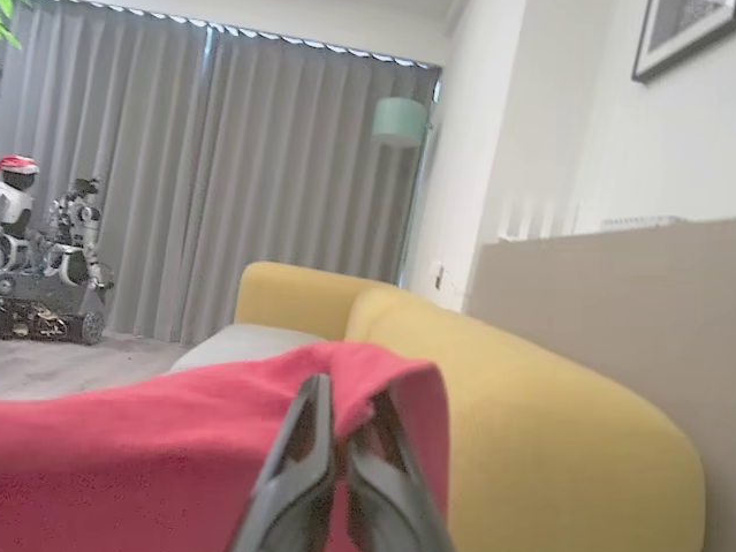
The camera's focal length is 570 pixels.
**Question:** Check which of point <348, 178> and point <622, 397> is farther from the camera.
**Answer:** Point <348, 178>

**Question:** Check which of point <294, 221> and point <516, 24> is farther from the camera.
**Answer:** Point <294, 221>

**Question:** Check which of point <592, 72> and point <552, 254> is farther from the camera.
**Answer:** Point <592, 72>

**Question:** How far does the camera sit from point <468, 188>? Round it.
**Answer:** 2.2 m

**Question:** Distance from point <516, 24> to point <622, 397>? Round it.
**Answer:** 1.7 m

